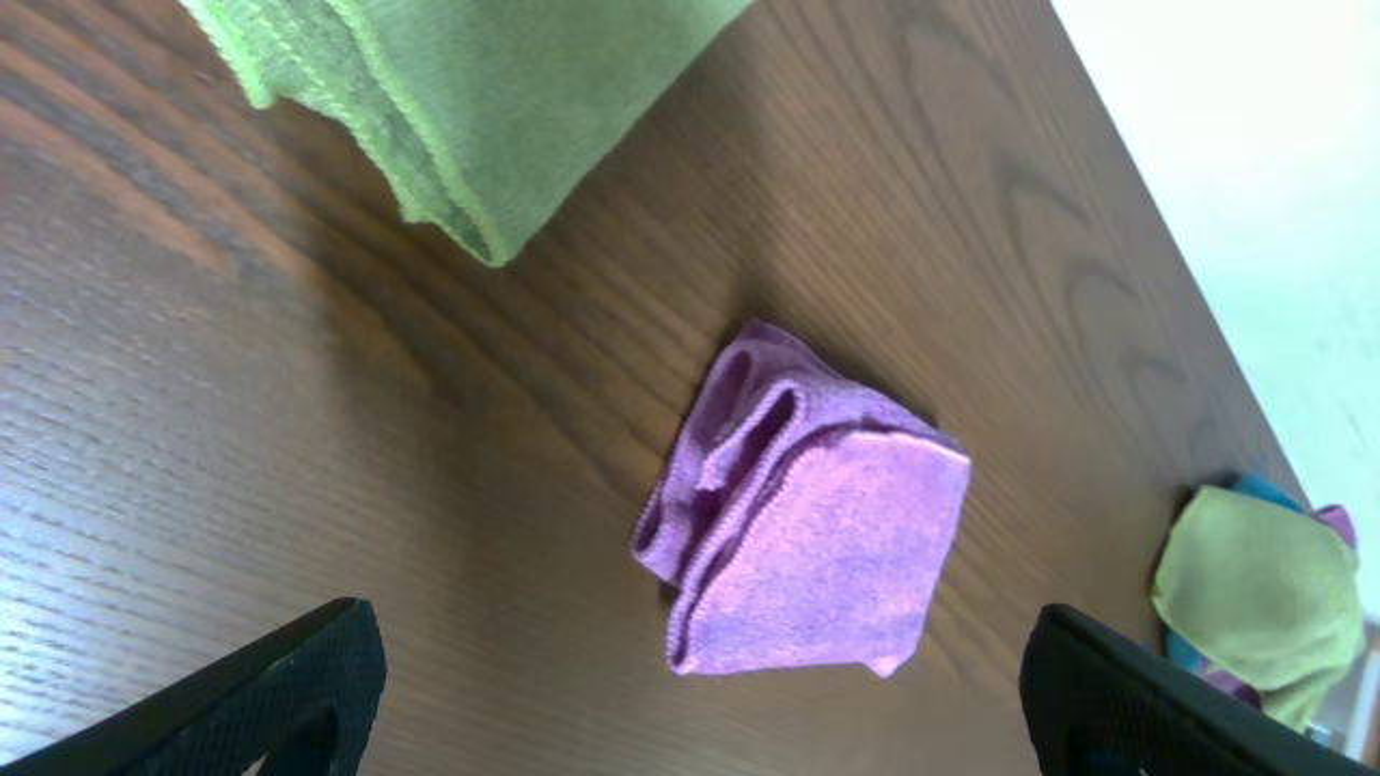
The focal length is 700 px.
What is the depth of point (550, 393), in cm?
24.2
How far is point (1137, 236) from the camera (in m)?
0.472
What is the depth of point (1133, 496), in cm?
50.9
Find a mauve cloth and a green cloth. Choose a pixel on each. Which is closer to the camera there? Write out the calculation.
Mauve cloth: at (798, 524), depth ≈ 26.3 cm
Green cloth: at (1253, 593), depth ≈ 53.7 cm
Compare the depths: 26.3 < 53.7
Answer: mauve cloth
